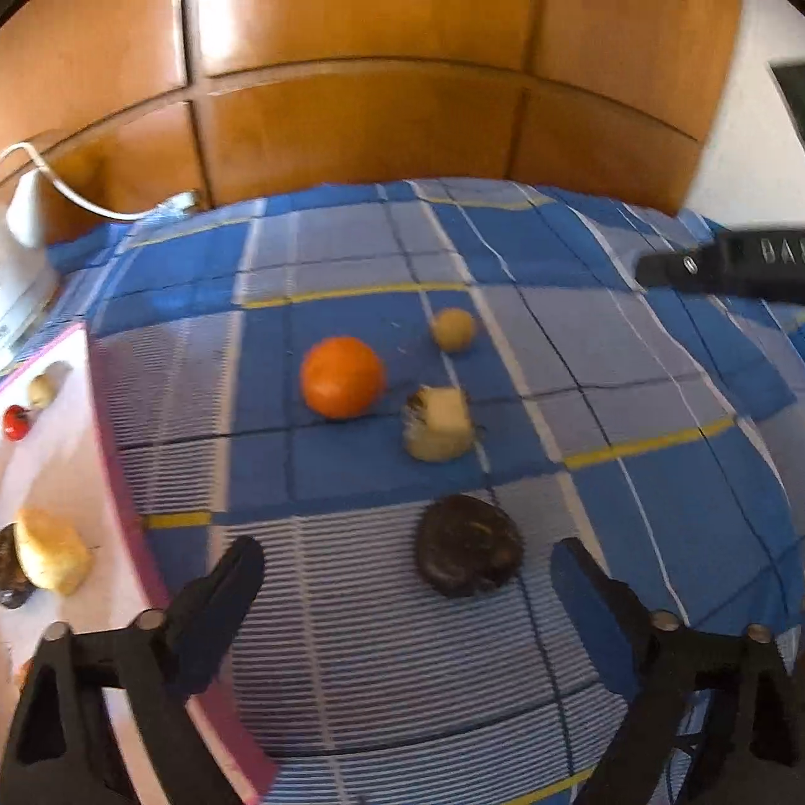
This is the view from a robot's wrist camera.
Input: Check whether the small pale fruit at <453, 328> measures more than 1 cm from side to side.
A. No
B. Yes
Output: B. Yes
